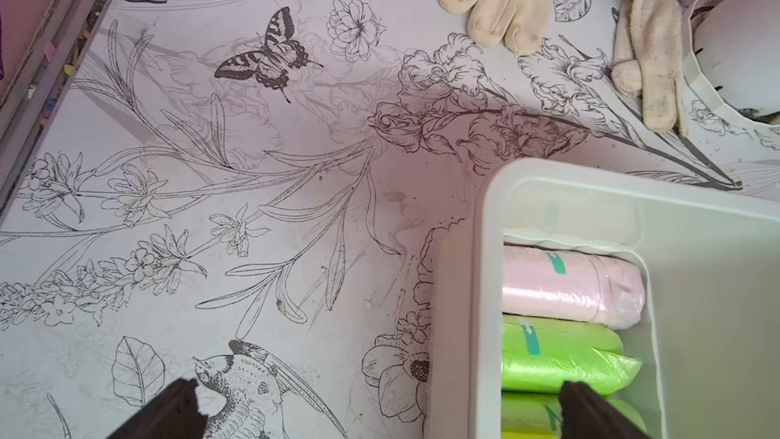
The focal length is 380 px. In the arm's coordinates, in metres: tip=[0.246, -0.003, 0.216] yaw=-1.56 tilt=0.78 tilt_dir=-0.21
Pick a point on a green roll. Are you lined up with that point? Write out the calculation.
Green roll: pixel (553, 352)
Going straight down, the gripper lands at: (327, 341)
Gap right in the image ≈ 0.160 m
Gap up in the image ≈ -0.007 m
Image right, in the arm's axes = (cos(yaw), sin(yaw)) = (cos(-1.56), sin(-1.56)) = (0.011, -1.000)
Image up, in the arm's axes = (-sin(yaw), cos(yaw)) = (1.000, 0.011)
Move = gap right * image right + gap up * image up = 0.160 * (0.011, -1.000) + (-0.007) * (1.000, 0.011) = (-0.005, -0.160) m
Goal = tip + move = (0.246, -0.003) + (-0.005, -0.160) = (0.241, -0.163) m
Distance to move = sqrt((-0.005)^2 + (-0.160)^2) = 0.160 m
Lined up (within 0.02 m)? 0.160 >= 0.02, so no
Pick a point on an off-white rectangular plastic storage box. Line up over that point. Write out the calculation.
Off-white rectangular plastic storage box: pixel (740, 394)
Going straight down, the gripper lands at: (327, 341)
Gap right in the image ≈ 0.249 m
Gap up in the image ≈ -0.026 m
Image right, in the arm's axes = (cos(yaw), sin(yaw)) = (cos(-1.56), sin(-1.56)) = (0.011, -1.000)
Image up, in the arm's axes = (-sin(yaw), cos(yaw)) = (1.000, 0.011)
Move = gap right * image right + gap up * image up = 0.249 * (0.011, -1.000) + (-0.026) * (1.000, 0.011) = (-0.023, -0.249) m
Goal = tip + move = (0.246, -0.003) + (-0.023, -0.249) = (0.223, -0.252) m
Distance to move = sqrt((-0.023)^2 + (-0.249)^2) = 0.250 m
Lined up already (within 0.02 m)? 0.250 >= 0.02, so no
